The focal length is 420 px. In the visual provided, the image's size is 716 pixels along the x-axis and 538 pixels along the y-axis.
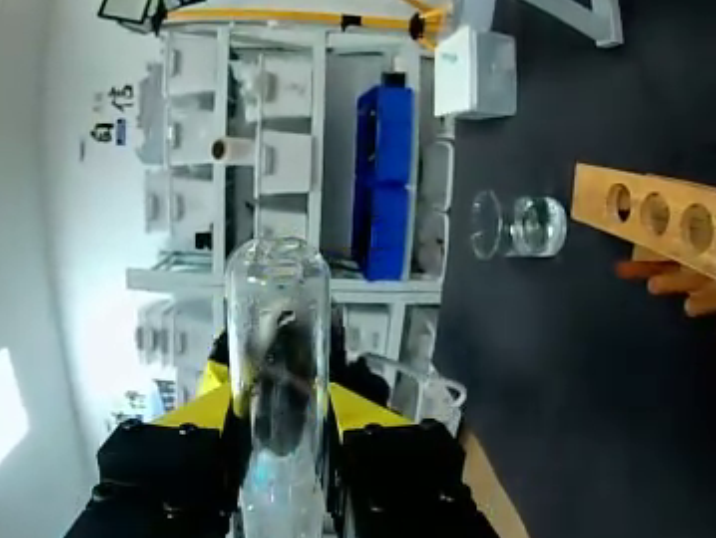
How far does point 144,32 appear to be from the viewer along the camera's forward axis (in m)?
1.36

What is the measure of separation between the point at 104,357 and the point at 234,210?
1.41 metres

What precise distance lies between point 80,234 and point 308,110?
5.339ft

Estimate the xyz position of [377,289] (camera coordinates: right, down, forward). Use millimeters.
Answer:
(92, 96, 1936)

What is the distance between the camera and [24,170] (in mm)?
1818

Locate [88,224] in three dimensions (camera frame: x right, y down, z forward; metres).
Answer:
(-1.611, -0.253, 2.158)

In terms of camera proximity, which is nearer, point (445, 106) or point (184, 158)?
point (445, 106)

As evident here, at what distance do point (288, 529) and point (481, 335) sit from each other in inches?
18.75

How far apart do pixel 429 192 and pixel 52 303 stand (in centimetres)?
245.5

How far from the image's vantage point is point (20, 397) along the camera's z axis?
184.0 centimetres

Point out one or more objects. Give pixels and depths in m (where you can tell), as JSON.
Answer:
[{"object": "beaker", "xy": [521, 224]}, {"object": "test tube", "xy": [278, 307], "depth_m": 0.102}]

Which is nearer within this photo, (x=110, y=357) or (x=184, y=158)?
(x=184, y=158)

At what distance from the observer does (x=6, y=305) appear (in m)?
1.74

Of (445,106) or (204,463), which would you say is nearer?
(204,463)

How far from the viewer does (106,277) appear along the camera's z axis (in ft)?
7.43

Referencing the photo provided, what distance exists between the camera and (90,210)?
213.7cm

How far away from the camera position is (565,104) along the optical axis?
14.08 inches

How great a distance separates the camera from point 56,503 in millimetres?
2092
